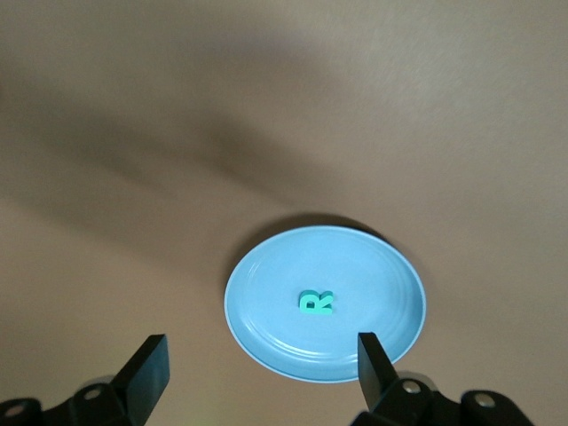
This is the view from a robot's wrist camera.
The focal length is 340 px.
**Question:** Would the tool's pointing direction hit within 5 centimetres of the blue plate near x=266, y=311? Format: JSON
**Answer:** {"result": false}

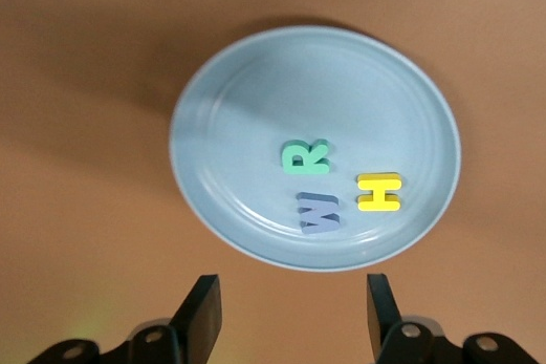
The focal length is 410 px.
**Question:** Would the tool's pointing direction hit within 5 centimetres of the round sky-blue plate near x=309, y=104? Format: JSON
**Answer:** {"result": false}

